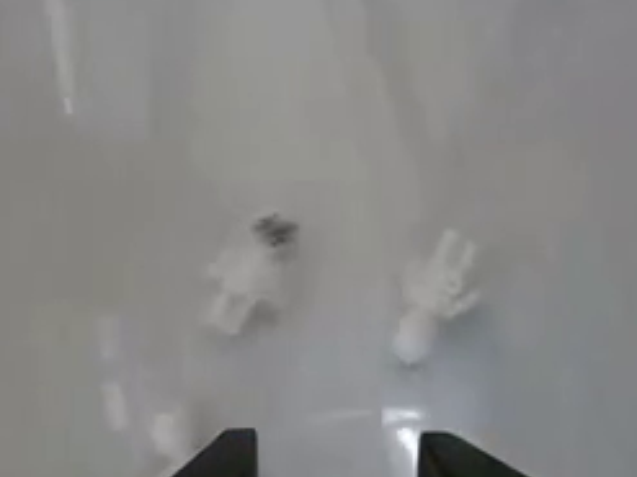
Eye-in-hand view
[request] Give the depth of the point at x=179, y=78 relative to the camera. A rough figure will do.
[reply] Around 9 inches.
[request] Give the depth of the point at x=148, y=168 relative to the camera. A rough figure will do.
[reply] Around 9 inches.
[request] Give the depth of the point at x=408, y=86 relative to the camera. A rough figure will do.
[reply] Around 9 inches.
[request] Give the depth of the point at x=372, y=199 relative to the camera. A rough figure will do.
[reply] Around 9 inches.
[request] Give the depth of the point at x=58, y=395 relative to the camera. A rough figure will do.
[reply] Around 8 inches.
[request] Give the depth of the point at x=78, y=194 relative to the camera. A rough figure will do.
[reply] Around 9 inches.
